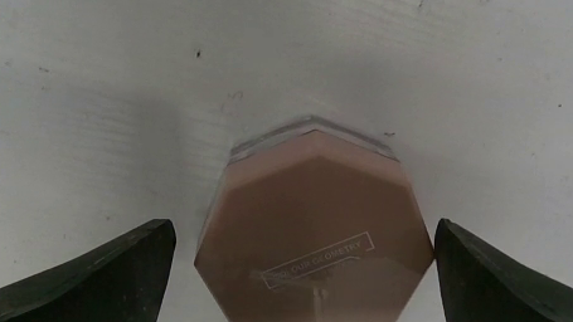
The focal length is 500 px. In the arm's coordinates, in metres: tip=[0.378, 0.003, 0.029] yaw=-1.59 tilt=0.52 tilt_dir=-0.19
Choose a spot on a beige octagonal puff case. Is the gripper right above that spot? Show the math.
Beige octagonal puff case: pixel (315, 245)
Going straight down, the gripper lands at: (303, 230)
Error right in the image ~ 0.003 m
Error up in the image ~ 0.003 m
Image right, in the arm's axes = (cos(yaw), sin(yaw)) = (cos(-1.59), sin(-1.59)) = (-0.019, -1.000)
Image up, in the arm's axes = (-sin(yaw), cos(yaw)) = (1.000, -0.019)
Move = error right * image right + error up * image up = 0.003 * (-0.019, -1.000) + 0.003 * (1.000, -0.019) = (0.003, -0.003) m
Target = tip + move = (0.378, 0.003) + (0.003, -0.003) = (0.381, 0.000) m
Distance to move = sqrt(0.003**2 + (-0.003)**2) = 0.004 m
Lined up (within 0.02 m)? 0.004 < 0.02, so yes
